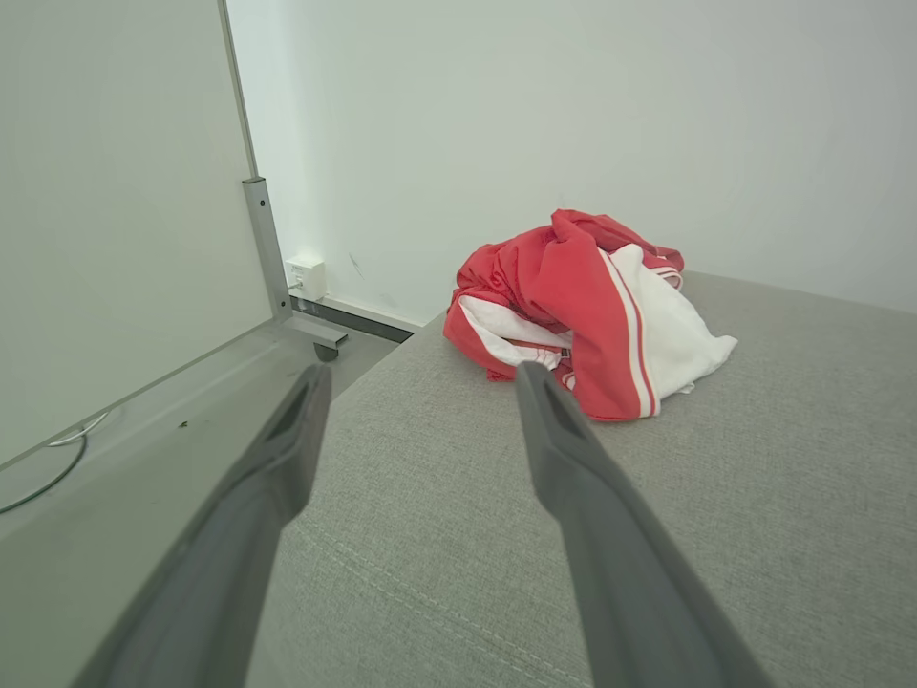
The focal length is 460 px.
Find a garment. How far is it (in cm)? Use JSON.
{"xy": [567, 302], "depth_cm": 30.5}
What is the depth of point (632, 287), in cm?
36.0
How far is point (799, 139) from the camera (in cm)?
54.1
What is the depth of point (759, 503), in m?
0.25
